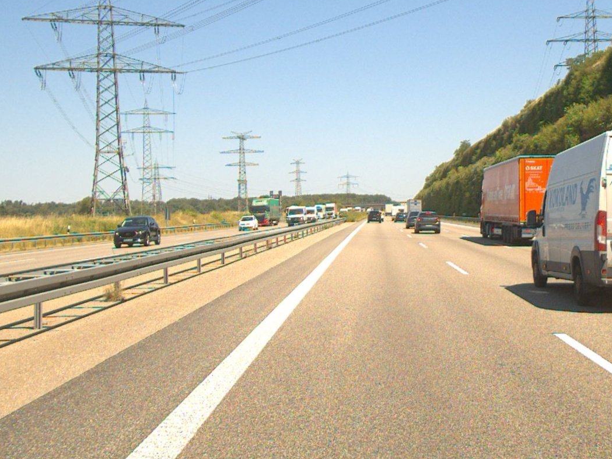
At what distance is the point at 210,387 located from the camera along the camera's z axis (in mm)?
8406

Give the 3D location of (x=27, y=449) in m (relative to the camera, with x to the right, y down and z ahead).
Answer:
(-1.79, 1.35, 6.30)

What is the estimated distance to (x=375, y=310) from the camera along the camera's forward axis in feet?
48.8

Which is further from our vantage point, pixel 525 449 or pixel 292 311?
pixel 292 311

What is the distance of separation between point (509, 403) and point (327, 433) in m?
1.83

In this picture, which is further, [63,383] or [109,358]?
[109,358]

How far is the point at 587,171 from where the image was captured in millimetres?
15321

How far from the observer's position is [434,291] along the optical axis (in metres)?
18.6

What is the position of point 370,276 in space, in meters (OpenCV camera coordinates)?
(1.54, 1.08, 22.55)

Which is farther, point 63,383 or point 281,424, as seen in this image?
point 63,383

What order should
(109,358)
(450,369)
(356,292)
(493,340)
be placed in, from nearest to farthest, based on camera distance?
(450,369) → (109,358) → (493,340) → (356,292)

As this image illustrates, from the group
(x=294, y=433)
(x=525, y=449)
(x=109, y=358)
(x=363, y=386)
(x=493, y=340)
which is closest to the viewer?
(x=525, y=449)

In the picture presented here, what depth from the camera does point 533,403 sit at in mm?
7539

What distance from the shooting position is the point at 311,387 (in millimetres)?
8408

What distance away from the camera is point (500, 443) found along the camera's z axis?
6274mm

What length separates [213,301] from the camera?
53.8 feet

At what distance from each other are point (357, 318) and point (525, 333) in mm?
2717

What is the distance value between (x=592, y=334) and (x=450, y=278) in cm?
1019

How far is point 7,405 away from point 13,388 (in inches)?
27.7

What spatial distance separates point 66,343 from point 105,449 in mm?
5505

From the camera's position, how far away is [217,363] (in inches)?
385

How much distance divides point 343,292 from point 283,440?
38.6ft

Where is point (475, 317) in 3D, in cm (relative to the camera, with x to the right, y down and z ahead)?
(251, 125, 1384)
